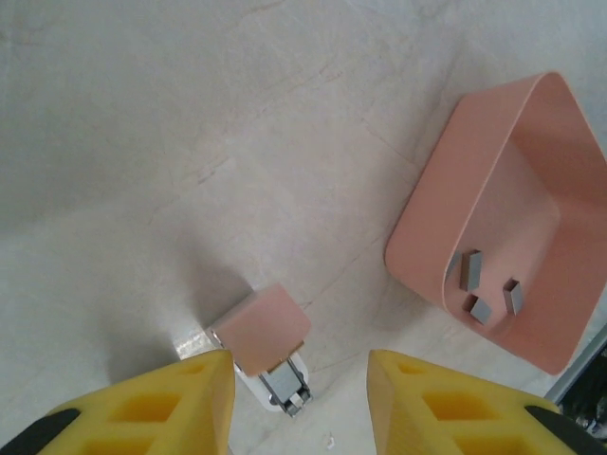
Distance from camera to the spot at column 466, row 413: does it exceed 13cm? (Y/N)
N.
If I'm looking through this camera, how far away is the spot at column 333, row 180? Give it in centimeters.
Depth: 17.6cm.
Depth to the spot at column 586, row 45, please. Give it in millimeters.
It's 269mm away.
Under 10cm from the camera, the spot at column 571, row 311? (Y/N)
N.
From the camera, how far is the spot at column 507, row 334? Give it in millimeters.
Roughly 287mm.
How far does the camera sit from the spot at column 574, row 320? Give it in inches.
Somewhere near 10.4in.
